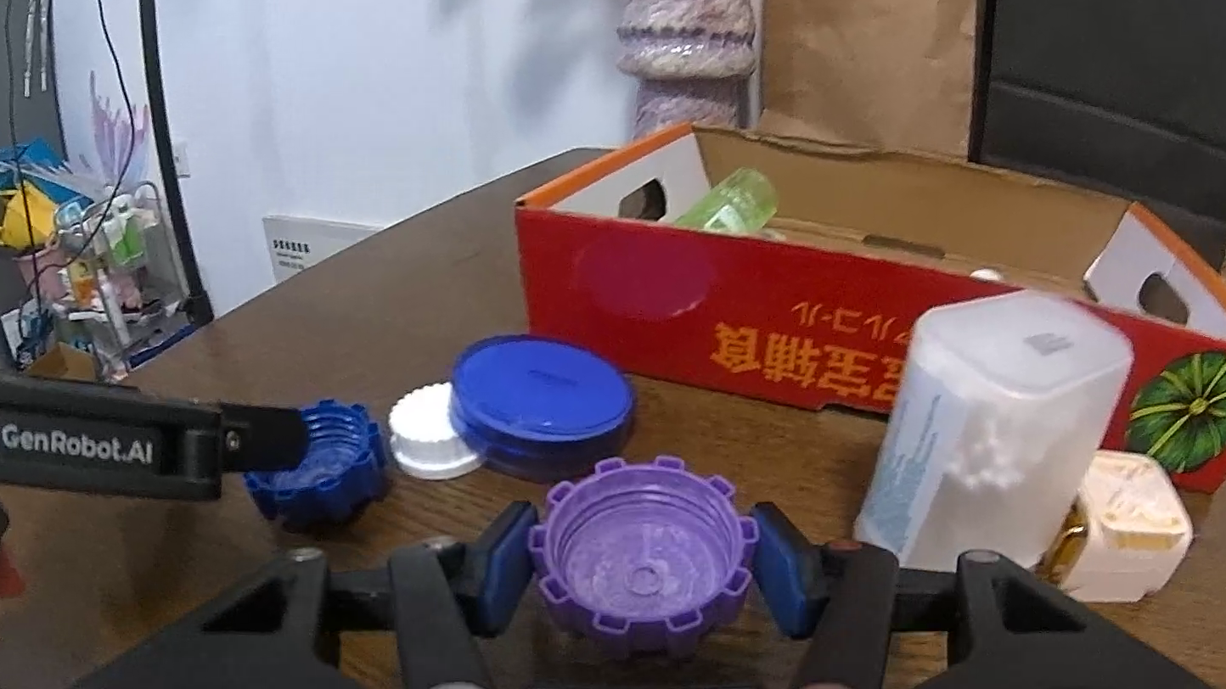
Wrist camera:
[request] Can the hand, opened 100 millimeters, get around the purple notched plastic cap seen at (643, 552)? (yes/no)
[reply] yes
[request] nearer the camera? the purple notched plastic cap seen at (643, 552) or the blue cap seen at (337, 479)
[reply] purple notched plastic cap
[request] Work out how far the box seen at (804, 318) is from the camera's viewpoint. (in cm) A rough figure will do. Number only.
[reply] 22
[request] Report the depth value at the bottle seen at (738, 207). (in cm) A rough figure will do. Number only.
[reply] 30
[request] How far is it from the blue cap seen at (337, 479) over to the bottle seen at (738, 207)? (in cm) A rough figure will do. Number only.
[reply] 22
